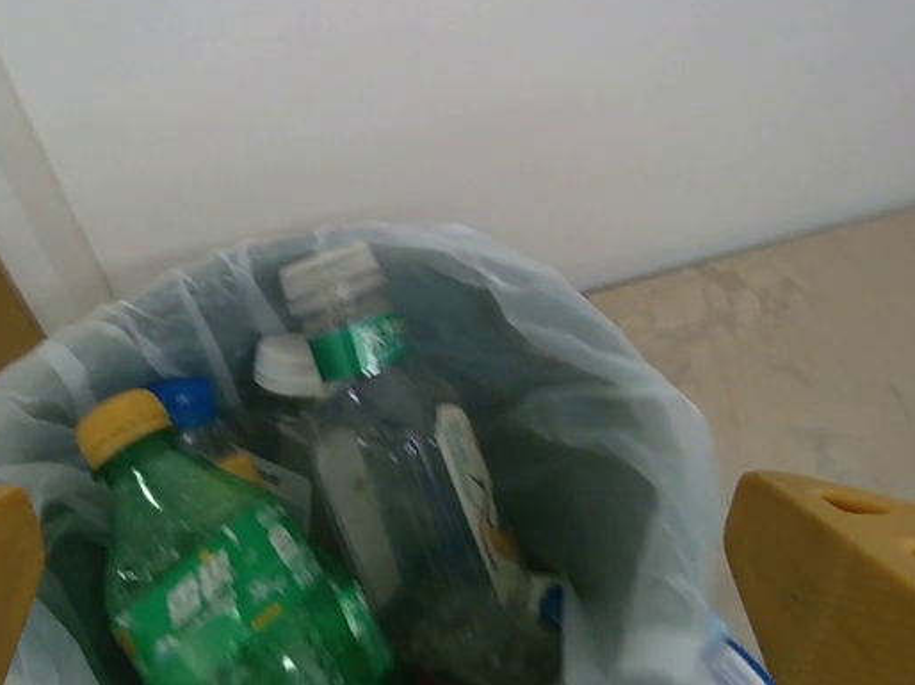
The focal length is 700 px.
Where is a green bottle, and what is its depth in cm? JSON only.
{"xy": [221, 596], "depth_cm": 20.0}
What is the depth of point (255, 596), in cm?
20.3
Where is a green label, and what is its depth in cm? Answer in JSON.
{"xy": [364, 347], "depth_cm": 27.7}
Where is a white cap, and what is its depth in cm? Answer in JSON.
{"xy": [283, 362], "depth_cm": 30.6}
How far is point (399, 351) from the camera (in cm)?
28.5
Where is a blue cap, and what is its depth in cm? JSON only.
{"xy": [189, 397], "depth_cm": 29.8}
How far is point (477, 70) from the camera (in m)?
0.493
